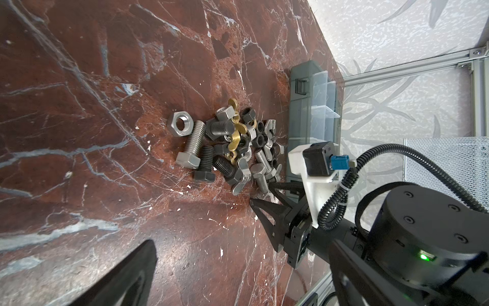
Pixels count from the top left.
Input: If the large silver hex nut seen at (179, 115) were picked up and set down at the grey organizer box seen at (304, 131), which way would it have moved across the image: left or right?
Output: Right.
Input: To get to the large silver hex nut, which way along the depth axis does the grey organizer box seen at (304, 131) move, closer to the camera or farther from it?
Output: Closer.
